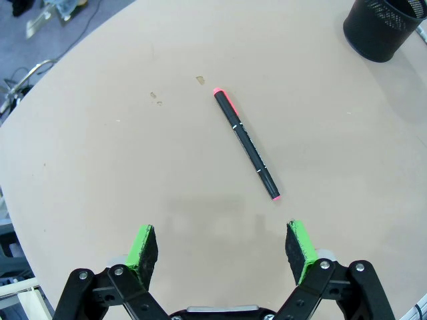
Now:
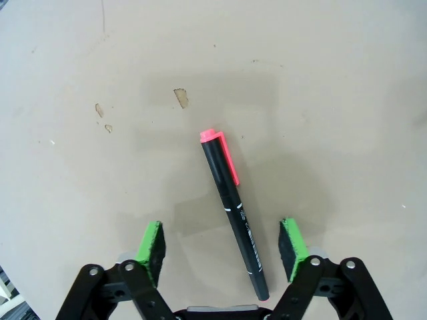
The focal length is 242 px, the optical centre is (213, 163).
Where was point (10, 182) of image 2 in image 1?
[69, 164]
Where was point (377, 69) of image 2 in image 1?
[295, 48]
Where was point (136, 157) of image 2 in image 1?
[177, 115]
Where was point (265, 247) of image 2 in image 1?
[264, 153]
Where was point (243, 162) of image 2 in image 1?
[238, 104]
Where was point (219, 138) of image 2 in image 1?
[223, 92]
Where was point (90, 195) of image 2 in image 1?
[144, 148]
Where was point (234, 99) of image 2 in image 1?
[227, 76]
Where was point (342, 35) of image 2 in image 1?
[273, 38]
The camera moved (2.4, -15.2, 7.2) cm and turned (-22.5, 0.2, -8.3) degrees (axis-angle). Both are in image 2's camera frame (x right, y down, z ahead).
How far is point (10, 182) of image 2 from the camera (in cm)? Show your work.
Same point in image 1: (69, 164)
Lens distortion: too large to triangulate
Estimated depth ≈ 18.3 cm
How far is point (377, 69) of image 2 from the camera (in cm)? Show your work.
Same point in image 1: (295, 48)
Lens distortion: too large to triangulate
Estimated depth ≈ 11.3 cm
